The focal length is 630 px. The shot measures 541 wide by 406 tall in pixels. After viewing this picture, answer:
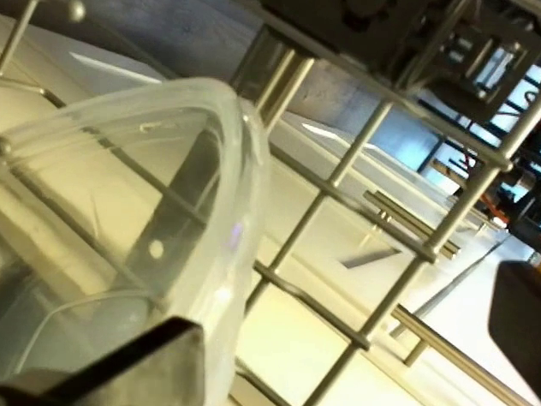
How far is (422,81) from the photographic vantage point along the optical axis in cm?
22.8

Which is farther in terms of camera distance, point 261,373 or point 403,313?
point 403,313

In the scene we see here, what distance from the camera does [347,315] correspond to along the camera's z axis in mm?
526

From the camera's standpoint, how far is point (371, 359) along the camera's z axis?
1.572 feet

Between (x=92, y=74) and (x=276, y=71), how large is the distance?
53.0cm

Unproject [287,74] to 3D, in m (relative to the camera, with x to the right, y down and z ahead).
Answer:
(0.006, -0.052, 0.259)

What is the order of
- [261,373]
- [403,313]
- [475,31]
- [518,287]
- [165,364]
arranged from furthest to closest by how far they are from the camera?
[403,313]
[261,373]
[475,31]
[518,287]
[165,364]

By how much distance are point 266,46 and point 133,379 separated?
0.185 m

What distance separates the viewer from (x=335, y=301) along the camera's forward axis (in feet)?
1.757

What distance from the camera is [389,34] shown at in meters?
0.232

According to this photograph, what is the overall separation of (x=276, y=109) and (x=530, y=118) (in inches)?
3.73

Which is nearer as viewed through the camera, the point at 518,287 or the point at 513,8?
the point at 518,287

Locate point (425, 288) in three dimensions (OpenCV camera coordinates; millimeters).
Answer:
(191, 107, 805)

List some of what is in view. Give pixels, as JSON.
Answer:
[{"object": "clear container", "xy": [83, 241]}]

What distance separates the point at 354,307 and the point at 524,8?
14.62 inches

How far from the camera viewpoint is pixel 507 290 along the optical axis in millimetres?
160

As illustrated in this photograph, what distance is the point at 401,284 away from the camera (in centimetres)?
23.6

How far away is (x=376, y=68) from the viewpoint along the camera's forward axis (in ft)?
0.770
